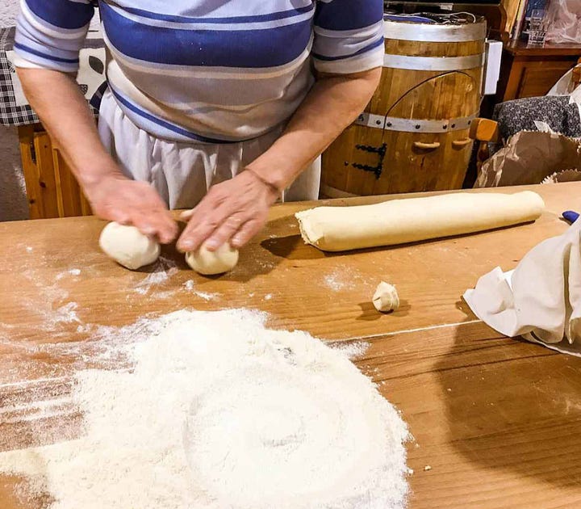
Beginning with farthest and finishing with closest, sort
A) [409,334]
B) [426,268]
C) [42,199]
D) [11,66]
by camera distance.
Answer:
[42,199] > [11,66] > [426,268] > [409,334]

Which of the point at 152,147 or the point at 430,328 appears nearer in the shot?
the point at 430,328

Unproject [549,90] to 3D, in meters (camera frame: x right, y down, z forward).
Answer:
(1.35, -0.85, 2.87)

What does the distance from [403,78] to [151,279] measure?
1.23m

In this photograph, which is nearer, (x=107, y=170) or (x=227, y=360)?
(x=227, y=360)

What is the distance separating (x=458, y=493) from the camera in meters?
0.63

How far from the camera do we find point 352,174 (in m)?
2.00

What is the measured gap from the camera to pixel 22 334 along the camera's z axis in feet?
2.62

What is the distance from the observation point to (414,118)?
1865mm

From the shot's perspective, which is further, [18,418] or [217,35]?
[217,35]

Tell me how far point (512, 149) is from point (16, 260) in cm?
164

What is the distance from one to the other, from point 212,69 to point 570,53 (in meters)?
2.53

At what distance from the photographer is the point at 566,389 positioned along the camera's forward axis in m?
0.80

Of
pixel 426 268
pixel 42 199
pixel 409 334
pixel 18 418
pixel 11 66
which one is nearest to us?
pixel 18 418

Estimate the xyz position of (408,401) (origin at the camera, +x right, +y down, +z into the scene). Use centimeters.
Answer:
(16, 20, 75)

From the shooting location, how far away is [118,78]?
1.02 m

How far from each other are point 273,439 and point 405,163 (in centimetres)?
144

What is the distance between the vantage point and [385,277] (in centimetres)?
102

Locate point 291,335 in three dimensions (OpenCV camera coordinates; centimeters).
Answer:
(0, 12, 84)

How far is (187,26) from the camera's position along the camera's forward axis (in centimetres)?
87

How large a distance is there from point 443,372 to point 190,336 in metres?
0.37

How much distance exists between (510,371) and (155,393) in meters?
0.52

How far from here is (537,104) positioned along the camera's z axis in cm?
221
